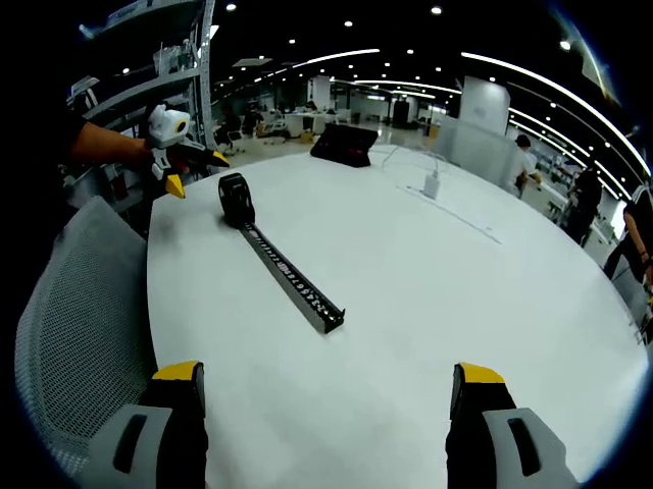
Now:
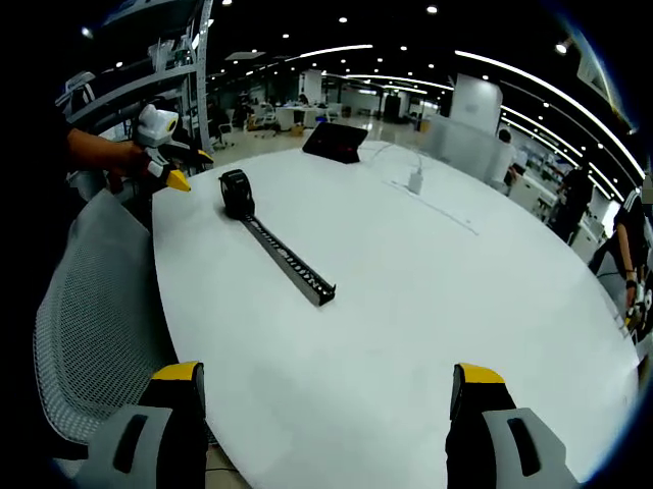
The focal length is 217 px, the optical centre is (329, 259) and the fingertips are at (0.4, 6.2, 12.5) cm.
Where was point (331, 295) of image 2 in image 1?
[339, 321]
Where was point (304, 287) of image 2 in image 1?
[307, 311]
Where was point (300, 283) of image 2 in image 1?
[303, 306]
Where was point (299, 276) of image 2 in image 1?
[301, 297]
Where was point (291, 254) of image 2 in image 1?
[293, 269]
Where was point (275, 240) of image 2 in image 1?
[276, 253]
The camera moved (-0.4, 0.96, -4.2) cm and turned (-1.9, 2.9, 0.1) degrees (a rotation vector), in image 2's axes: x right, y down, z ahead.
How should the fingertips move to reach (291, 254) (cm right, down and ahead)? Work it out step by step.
Match in image 1: (293, 269)
Lens distortion: small
Corrected for the turn = (293, 269) rotated by (1.9, -2.9, -0.1) degrees = (282, 262)
Shift in x = 282 - 291 = -9 px, too small to triangulate
Depth by eye ≈ 30.4 cm
Right of the camera = (x - centre x) * depth / focal length = (291 - 329) * 30.4 / 217 = -5.3 cm
Down from the camera = (y - centre y) * depth / focal length = (254 - 259) * 30.4 / 217 = -0.7 cm
From the fingertips = (right, down, depth) - fingertips = (-5.3, -0.7, 30.4) - (0.4, 6.2, 12.5) = (-5.7, -6.9, 17.9) cm
Would the fingertips close on that exact spot? no
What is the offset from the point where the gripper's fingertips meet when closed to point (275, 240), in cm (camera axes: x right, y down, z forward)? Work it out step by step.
Match in image 1: (276, 253)
Lens distortion: small
Corrected for the turn = (276, 253) rotated by (1.9, -2.9, -0.1) degrees = (264, 246)
Shift in x = 264 - 275 = -11 px
Pixels from centre = 264 - 329 = -65 px
Depth = (focal length * move right - pixels from centre * move ahead) / shift = (217 * (-0.4) - (-65) * (-4.2)) / (-11) = (-86.8 - 273) / (-11) = -359.8 / (-11) = 32.7 cm
Right of the camera = (x - centre x) * depth / focal length = (275 - 329) * 32.7 / 217 = -8.1 cm
Down from the camera = (y - centre y) * depth / focal length = (240 - 259) * 32.7 / 217 = -2.9 cm
From the fingertips = (right, down, depth) - fingertips = (-8.1, -2.9, 32.7) - (0.4, 6.2, 12.5) = (-8.5, -9.1, 20.2) cm
Would the fingertips close on that exact spot? no
